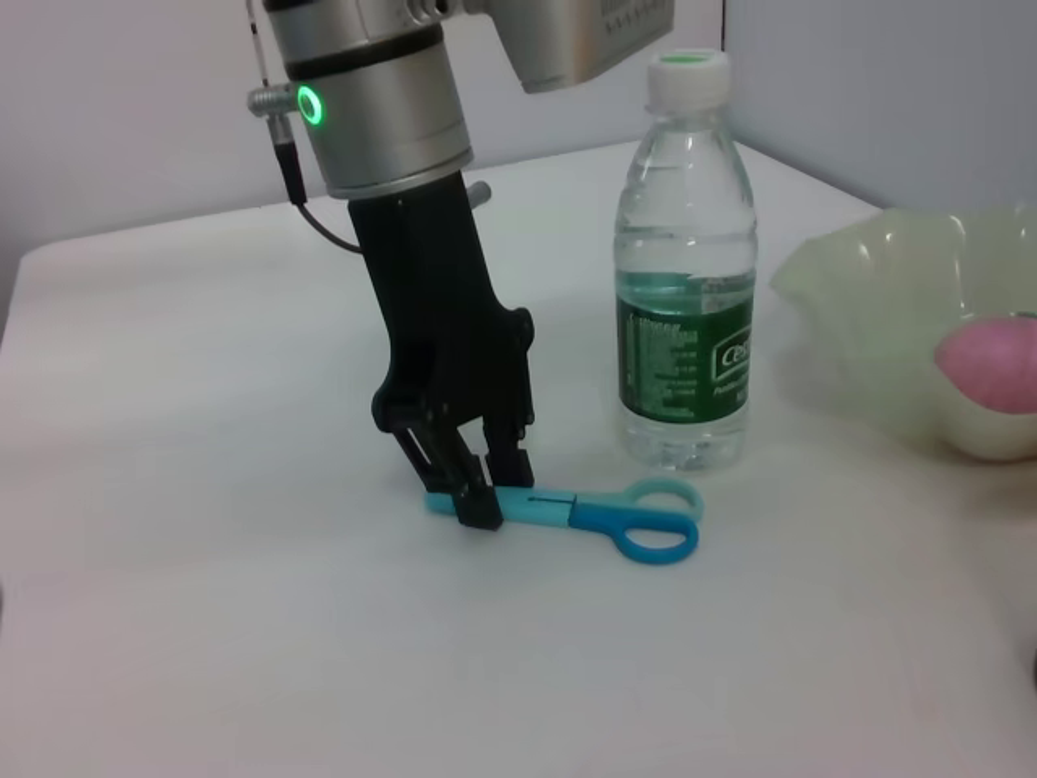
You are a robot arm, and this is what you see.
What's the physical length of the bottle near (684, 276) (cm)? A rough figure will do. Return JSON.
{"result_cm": 18}
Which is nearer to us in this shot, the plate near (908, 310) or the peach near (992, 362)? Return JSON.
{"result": "peach"}
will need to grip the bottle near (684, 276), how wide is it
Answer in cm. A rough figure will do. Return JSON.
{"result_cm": 6}
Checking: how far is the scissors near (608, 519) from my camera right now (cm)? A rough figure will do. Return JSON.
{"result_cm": 42}
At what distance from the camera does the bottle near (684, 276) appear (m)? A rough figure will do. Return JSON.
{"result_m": 0.40}
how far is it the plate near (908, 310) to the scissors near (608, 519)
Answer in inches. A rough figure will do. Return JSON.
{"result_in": 9}
